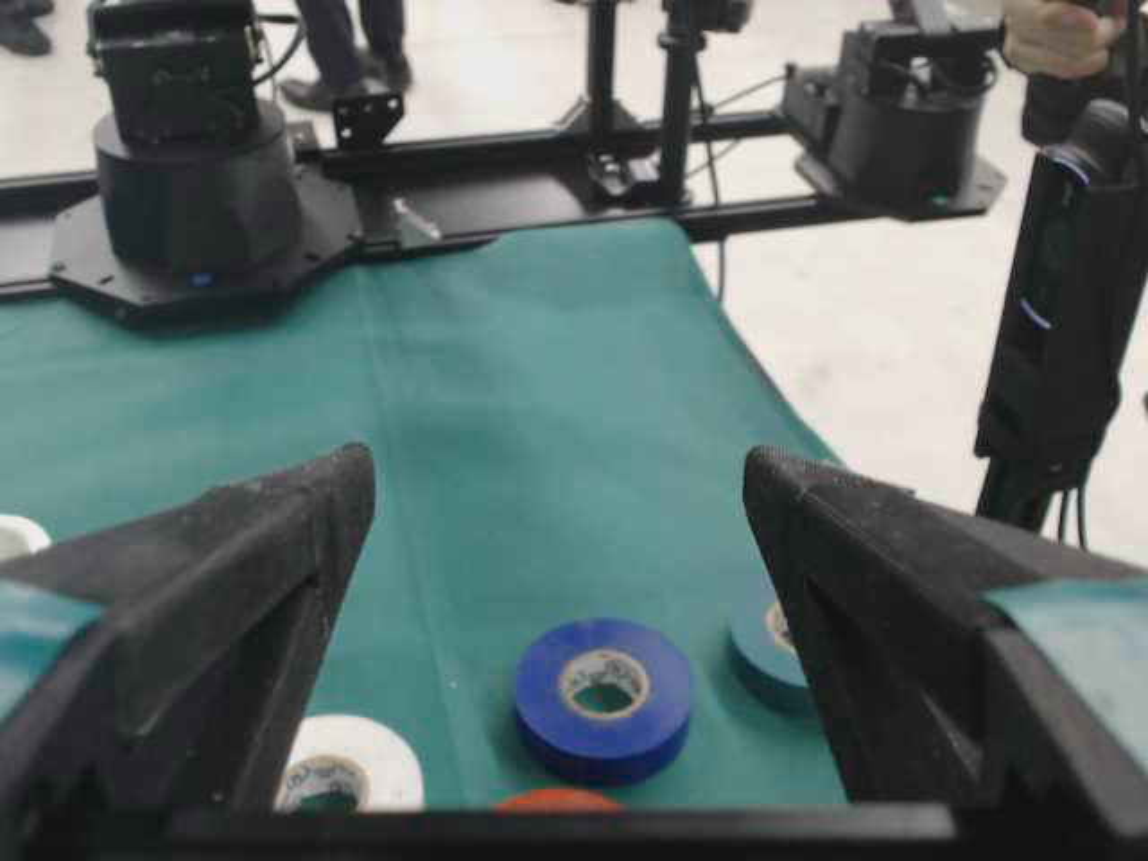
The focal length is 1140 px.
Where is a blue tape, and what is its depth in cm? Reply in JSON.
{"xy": [616, 743], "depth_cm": 44.9}
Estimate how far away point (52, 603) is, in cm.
9.6
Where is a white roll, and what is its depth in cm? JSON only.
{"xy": [345, 754], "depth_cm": 44.1}
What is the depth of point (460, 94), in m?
2.871
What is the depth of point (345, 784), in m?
0.444
